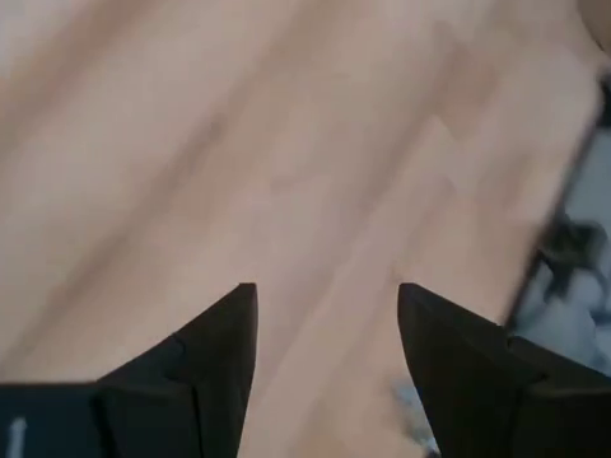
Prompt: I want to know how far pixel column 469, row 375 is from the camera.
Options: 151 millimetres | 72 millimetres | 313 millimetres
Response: 72 millimetres

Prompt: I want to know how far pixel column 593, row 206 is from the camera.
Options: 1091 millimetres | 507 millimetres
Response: 507 millimetres

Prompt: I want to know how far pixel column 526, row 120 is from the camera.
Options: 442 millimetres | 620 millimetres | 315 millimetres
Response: 442 millimetres

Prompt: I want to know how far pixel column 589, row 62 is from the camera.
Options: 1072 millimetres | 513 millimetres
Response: 513 millimetres

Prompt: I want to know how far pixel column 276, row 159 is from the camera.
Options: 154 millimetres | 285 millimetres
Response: 285 millimetres

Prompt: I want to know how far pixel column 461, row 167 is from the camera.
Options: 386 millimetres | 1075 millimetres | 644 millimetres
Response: 386 millimetres

